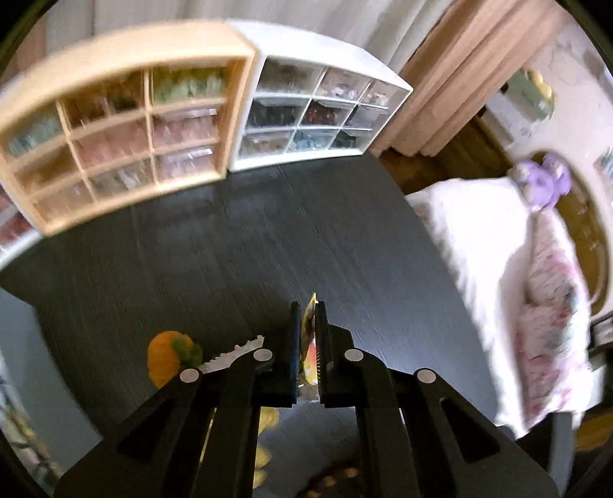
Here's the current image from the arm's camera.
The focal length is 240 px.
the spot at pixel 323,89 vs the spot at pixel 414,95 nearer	spot at pixel 323,89
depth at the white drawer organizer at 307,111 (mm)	182
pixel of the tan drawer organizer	127,130
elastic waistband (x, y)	no elastic waistband in view
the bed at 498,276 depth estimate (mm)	387
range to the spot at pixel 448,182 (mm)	472
